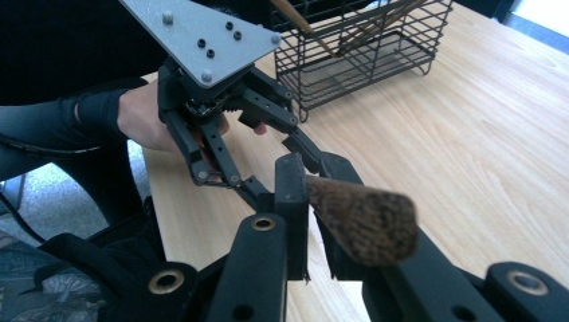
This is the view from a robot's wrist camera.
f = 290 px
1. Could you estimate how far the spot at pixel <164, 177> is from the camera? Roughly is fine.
Estimated at 333 mm.
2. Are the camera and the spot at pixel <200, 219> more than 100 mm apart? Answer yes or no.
yes
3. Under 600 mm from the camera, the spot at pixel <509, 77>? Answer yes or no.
yes
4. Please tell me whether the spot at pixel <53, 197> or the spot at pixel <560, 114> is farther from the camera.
I think the spot at pixel <53, 197>.
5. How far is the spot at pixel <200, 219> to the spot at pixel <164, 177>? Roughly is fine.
Approximately 76 mm.
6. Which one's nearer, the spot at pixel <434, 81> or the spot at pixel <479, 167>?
The spot at pixel <479, 167> is the nearer one.
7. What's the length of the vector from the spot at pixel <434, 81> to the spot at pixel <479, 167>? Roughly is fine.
Somewhere around 153 mm.
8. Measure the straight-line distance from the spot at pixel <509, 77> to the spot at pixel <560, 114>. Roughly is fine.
They're about 82 mm apart.
